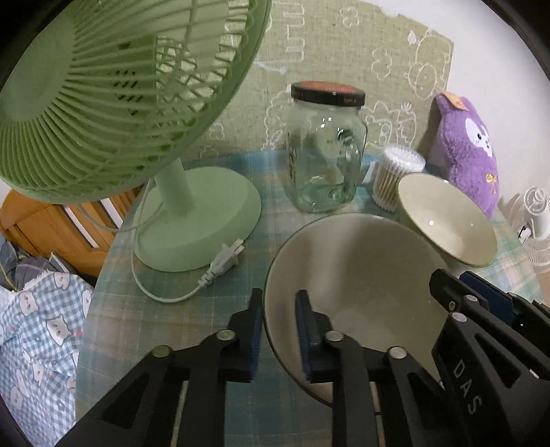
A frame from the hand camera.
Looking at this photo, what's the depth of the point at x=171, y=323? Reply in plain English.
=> The estimated depth of the point at x=171, y=323 from the camera is 16.1 cm.
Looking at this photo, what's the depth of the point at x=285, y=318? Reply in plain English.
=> The estimated depth of the point at x=285, y=318 from the camera is 11.3 cm.
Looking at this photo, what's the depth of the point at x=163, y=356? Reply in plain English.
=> The estimated depth of the point at x=163, y=356 from the camera is 6.1 cm.
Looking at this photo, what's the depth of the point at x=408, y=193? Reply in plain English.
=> The estimated depth of the point at x=408, y=193 from the camera is 17.7 cm.
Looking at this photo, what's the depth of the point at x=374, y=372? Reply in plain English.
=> The estimated depth of the point at x=374, y=372 from the camera is 6.1 cm.
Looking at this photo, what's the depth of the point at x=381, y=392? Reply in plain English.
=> The estimated depth of the point at x=381, y=392 from the camera is 5.6 cm.
